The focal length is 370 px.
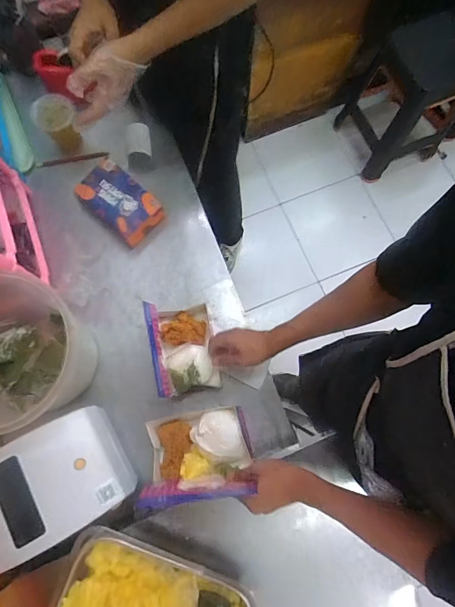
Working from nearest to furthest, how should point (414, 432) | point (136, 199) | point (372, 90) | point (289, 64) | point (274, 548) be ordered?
point (414, 432)
point (274, 548)
point (136, 199)
point (289, 64)
point (372, 90)

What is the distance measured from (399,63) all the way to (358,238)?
760mm

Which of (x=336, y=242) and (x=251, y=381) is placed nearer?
(x=251, y=381)

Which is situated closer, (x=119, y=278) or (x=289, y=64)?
(x=119, y=278)

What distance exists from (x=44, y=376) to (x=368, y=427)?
0.613 meters

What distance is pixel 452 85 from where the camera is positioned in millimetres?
1654

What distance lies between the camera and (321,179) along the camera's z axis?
1829 millimetres

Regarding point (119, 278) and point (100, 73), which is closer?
point (100, 73)

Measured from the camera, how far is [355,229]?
69.52 inches

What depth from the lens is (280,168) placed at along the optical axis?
182.1 centimetres

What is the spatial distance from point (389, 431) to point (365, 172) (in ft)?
5.231

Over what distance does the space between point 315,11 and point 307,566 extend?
1650mm

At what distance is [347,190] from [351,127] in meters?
0.337

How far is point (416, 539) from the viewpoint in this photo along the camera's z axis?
0.480 meters

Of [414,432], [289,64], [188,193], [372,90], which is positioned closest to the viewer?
[414,432]

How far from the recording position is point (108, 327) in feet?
2.670

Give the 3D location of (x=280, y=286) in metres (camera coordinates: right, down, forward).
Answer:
(0.239, -0.077, 1.657)

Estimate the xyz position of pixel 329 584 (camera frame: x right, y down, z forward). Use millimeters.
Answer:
(193, 535, 701)

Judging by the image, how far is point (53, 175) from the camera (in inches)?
35.93

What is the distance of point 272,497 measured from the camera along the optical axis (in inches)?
21.73

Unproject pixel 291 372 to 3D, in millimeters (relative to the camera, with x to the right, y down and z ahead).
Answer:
(268, 285, 1530)

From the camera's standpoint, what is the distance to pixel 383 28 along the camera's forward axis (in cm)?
155.4

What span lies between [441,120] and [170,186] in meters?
1.497
